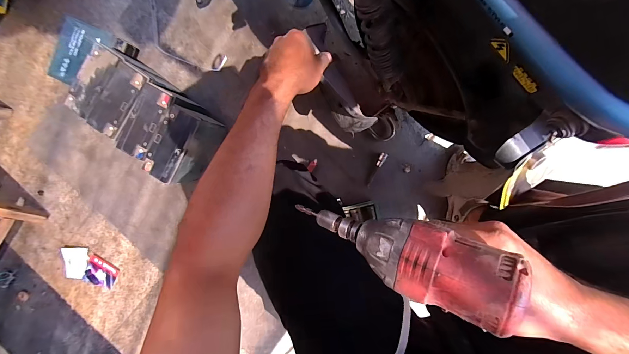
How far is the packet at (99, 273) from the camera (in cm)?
84.7
